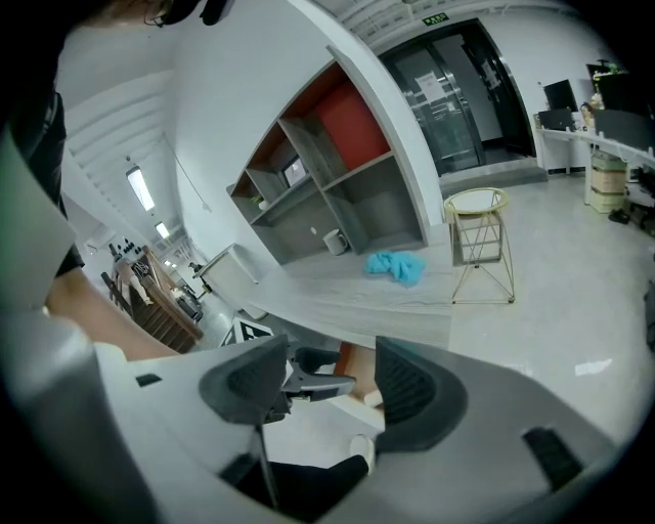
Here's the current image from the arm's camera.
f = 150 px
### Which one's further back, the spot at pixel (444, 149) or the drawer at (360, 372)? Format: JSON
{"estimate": "spot at pixel (444, 149)"}

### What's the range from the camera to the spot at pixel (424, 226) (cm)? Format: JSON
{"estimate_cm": 39.1}

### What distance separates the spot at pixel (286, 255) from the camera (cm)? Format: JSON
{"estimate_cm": 105.1}

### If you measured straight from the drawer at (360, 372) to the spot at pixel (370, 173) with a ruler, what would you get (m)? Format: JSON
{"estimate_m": 0.634}

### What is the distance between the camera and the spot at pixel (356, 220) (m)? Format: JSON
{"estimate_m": 0.608}

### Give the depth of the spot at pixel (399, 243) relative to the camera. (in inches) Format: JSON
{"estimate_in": 20.1}

